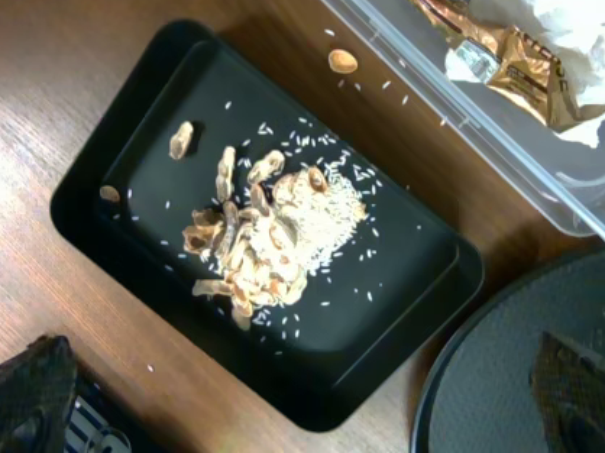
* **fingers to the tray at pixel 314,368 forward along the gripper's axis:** 8.2 inches
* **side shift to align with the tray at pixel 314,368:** 0.2 inches right
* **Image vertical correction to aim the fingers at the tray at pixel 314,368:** down
